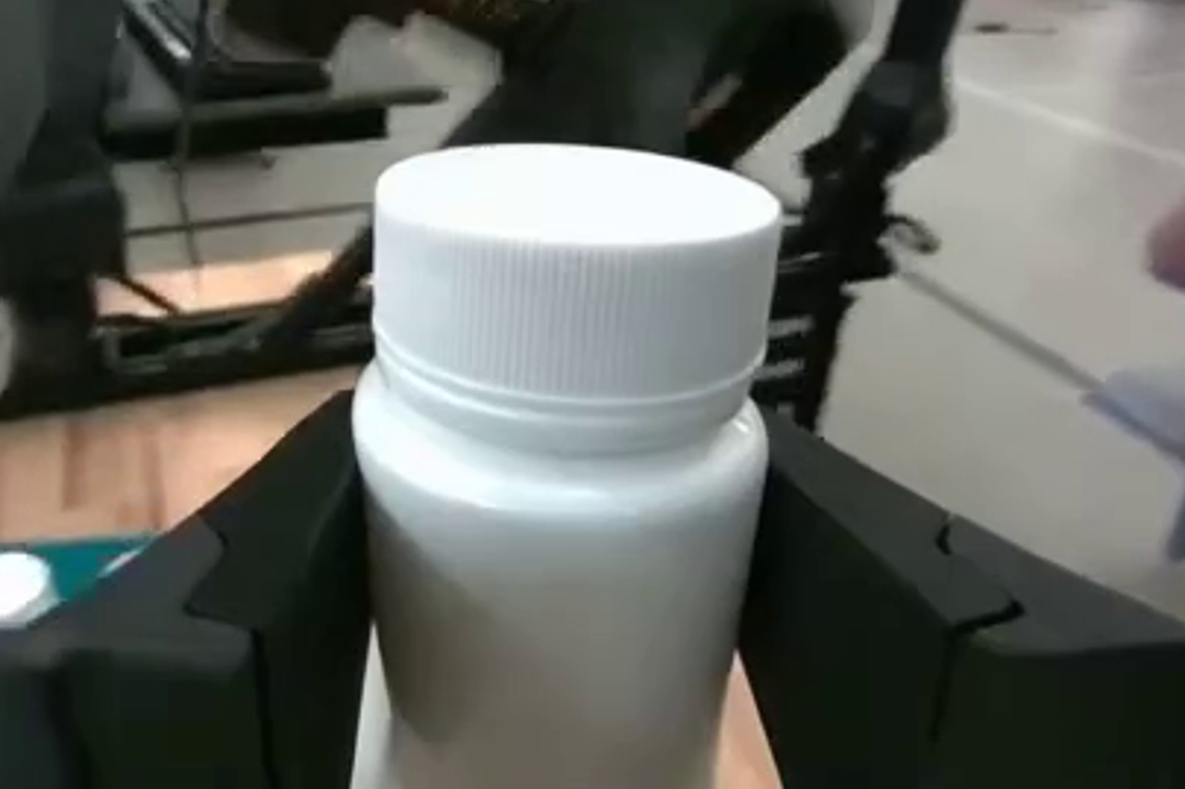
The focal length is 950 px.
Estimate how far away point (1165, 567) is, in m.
0.711
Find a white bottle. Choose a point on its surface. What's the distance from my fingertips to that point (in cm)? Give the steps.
Where the fingertips would meet: pixel (545, 436), depth: about 11.0 cm
White bottle: pixel (561, 441), depth: about 7.8 cm
Forward = object depth - fingertip depth = 7.8 - 11.0 = -3.2 cm
Right of the fingertips: about -0.2 cm
Down from the fingertips: about -0.5 cm
Total distance = sqrt(forward^2 + right^2 + down^2) = sqrt((-3.2)^2 + (-0.2)^2 + (-0.5)^2) = 3.2 cm
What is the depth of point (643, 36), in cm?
16.6
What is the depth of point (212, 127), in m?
0.980
